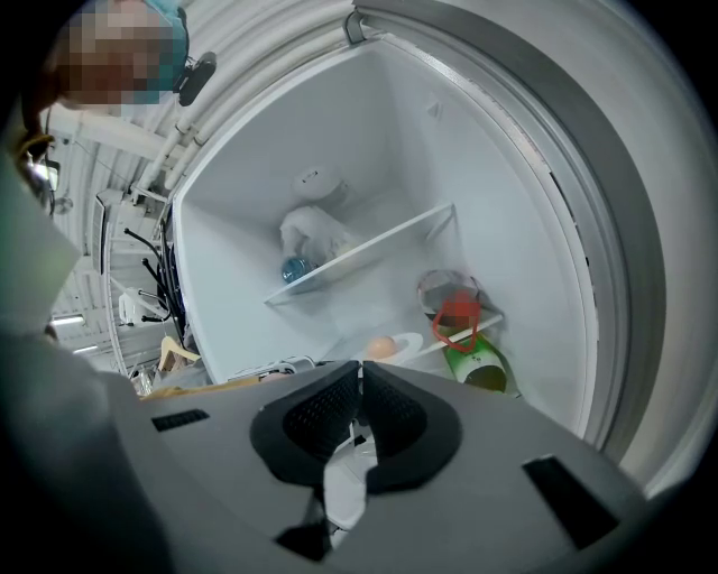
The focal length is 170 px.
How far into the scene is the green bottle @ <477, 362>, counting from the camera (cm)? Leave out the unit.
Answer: 24.5
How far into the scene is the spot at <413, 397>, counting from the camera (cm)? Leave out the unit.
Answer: 6.5
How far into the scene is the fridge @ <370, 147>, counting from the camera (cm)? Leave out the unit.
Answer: 29.8
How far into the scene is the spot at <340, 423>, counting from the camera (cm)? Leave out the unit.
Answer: 8.7
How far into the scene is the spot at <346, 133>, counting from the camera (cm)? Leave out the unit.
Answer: 24.8
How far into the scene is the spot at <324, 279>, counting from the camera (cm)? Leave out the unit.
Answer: 49.3
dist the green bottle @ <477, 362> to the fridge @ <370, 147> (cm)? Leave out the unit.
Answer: 46.2
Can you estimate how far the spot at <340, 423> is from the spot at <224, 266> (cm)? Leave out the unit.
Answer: 32.7
